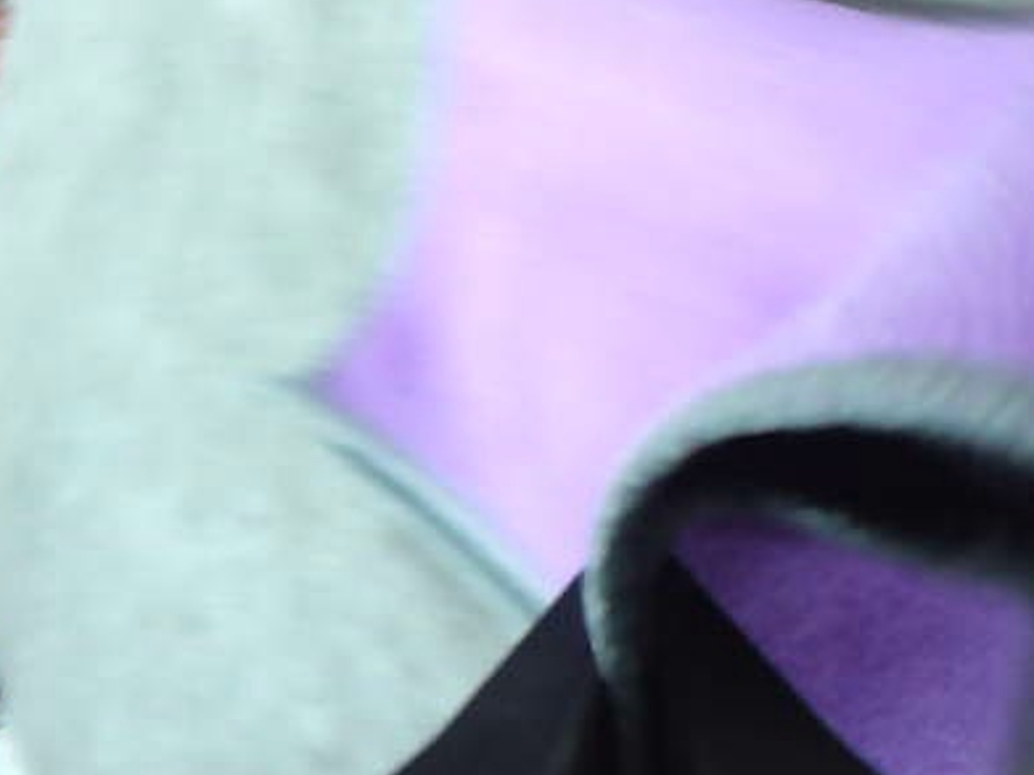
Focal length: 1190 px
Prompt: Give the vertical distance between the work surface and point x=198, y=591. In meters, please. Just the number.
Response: 0.000

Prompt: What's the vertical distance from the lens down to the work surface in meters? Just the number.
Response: 0.142

